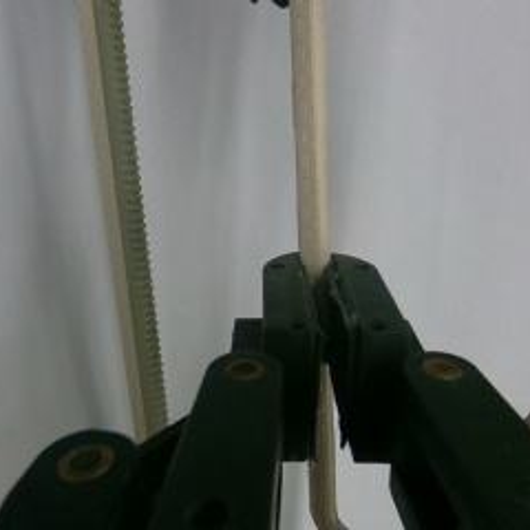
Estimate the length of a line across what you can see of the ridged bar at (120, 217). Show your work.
Real size ≈ 1.2 cm
Endpoints: (104, 220), (144, 215)
Apparent size = √((144 − 104)² + (220 − 215)²) = 40 px
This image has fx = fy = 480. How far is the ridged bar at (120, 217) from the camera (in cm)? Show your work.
Distance = focal length × real size ÷ apparent size = 480 × 1.2 ÷ 40 = 14.4 cm
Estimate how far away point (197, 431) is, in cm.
5.4
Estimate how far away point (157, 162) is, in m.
0.156
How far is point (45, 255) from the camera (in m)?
0.138
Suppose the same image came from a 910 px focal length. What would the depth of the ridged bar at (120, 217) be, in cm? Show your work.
Distance = focal length × real size ÷ apparent size = 910 × 1.2 ÷ 40 = 27.3 cm
